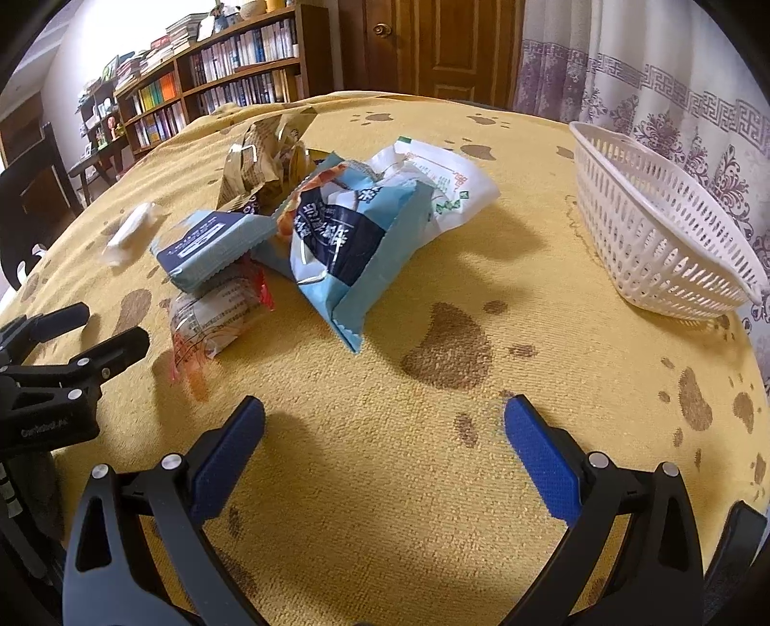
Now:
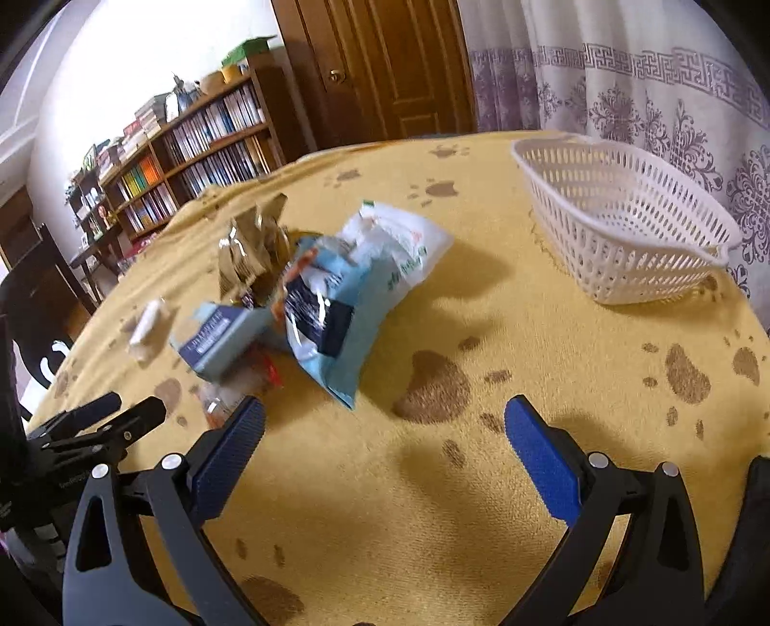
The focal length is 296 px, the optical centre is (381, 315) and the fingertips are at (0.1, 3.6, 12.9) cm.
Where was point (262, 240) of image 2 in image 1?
[279, 153]
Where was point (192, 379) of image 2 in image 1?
[166, 291]
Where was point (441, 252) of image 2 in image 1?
[483, 203]
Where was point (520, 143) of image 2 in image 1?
[579, 124]
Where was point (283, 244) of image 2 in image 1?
[301, 161]
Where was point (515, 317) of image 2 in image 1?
[545, 292]
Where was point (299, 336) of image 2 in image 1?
[305, 255]
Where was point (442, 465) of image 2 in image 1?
[451, 442]
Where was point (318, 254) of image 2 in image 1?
[345, 171]
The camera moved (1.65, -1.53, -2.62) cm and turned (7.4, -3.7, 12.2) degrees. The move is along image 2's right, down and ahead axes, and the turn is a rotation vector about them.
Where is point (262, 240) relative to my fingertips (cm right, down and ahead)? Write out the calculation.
Match in image 1: (279, 153)
Lens distortion: too large to triangulate
Depth: about 22.3 cm
Right of the camera: about -9.7 cm
Down from the camera: about -6.1 cm
Offset = (right, down, depth) - fingertips = (-9.7, -6.1, 22.3) - (0.1, 3.6, 12.9) = (-9.8, -9.7, 9.4) cm
Would the fingertips close on that exact spot? no
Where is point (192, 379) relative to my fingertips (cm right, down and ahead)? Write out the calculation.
Match in image 1: (166, 291)
Lens distortion: too large to triangulate
Depth: about 19.6 cm
Right of the camera: about -15.0 cm
Down from the camera: about 5.1 cm
Offset = (right, down, depth) - fingertips = (-15.0, 5.1, 19.6) - (0.1, 3.6, 12.9) = (-15.1, 1.5, 6.7) cm
Would the fingertips close on that exact spot? no
